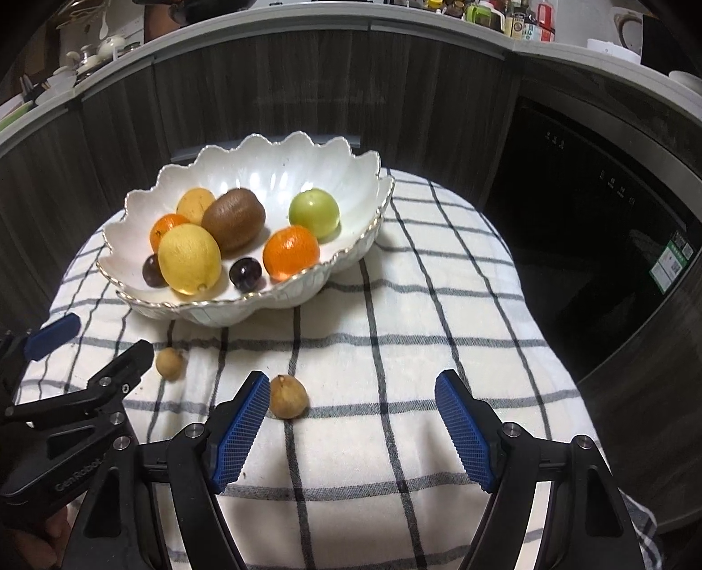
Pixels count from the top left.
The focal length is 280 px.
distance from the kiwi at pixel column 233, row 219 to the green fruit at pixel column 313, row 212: 3 in
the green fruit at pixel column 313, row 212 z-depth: 9 in
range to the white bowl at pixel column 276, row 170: 13 in
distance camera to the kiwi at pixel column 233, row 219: 9 in
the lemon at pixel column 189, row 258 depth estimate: 7 in
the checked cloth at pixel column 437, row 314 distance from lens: 9 in
